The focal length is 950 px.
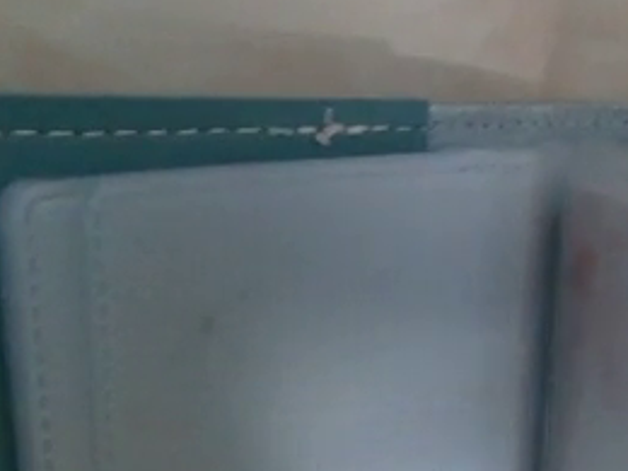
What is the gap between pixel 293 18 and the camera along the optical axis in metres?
0.10

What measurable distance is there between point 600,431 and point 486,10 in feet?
0.18

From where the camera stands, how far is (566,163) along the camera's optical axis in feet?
0.40

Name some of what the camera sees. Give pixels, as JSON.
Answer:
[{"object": "clear sleeves", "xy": [288, 416]}]

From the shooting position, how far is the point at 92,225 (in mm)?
94

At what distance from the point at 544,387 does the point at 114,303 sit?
0.06 m

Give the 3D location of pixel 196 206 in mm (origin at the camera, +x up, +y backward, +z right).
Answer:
(3, -98, -12)

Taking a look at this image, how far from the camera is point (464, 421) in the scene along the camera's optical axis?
0.12 meters

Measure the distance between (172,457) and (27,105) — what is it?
3.8 cm

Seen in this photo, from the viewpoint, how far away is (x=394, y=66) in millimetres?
112

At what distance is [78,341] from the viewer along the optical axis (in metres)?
0.10

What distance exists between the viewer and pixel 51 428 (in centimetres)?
9.6

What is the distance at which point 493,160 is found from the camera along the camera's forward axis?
0.380 ft

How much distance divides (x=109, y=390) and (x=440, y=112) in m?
0.05

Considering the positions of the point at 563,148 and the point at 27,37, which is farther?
the point at 563,148

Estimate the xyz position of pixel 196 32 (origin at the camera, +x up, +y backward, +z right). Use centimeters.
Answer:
(2.0, -10.1, -1.1)
